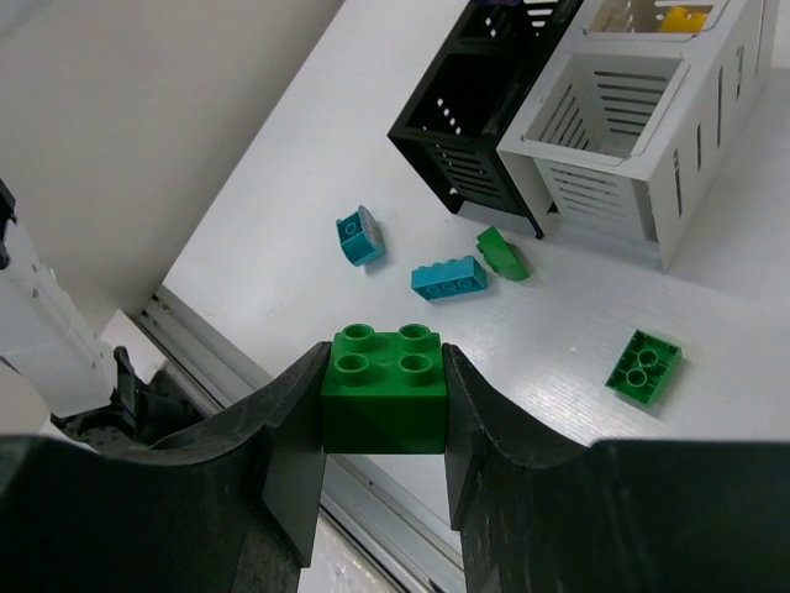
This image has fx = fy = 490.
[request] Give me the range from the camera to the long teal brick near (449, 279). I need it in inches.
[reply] 17.2 in.
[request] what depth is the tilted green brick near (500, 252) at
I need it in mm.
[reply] 422 mm.
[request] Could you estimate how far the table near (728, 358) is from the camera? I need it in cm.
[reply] 33.0 cm.
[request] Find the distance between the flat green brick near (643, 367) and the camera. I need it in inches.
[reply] 13.3 in.
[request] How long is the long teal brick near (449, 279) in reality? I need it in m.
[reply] 0.069 m.
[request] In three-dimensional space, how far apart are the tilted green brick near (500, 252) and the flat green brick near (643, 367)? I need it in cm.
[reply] 14.8 cm.
